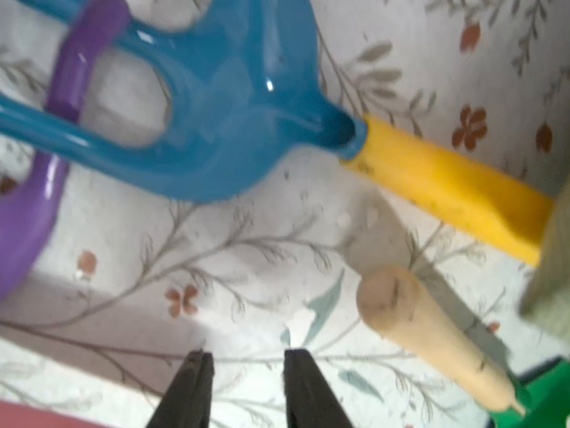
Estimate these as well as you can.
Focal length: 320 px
What's the depth to point (216, 89) in cm? Leave out the unit.
8.7

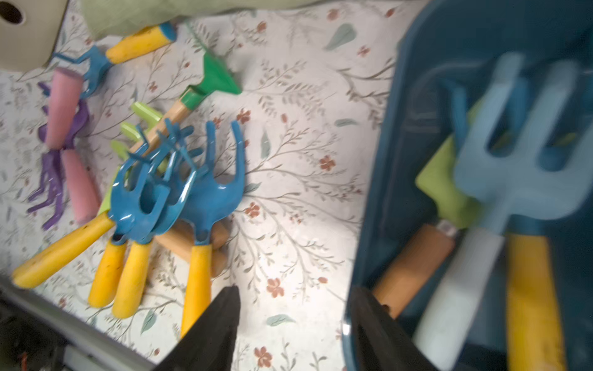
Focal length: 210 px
What's the depth to point (232, 296) in cm? Leave out the unit.
9.3

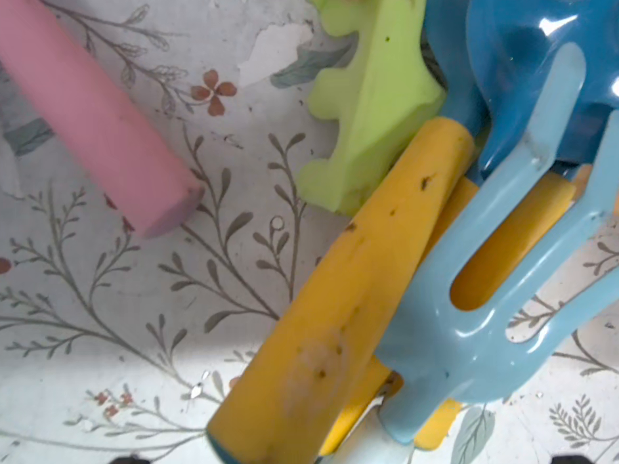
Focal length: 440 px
What's the depth to point (136, 394) in cm? Leave out the unit.
16.8

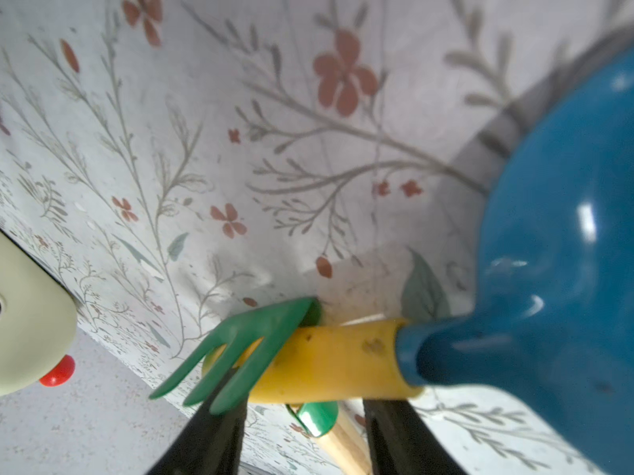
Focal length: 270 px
What's the depth to point (325, 300) in cm? Leave out the unit.
9.5

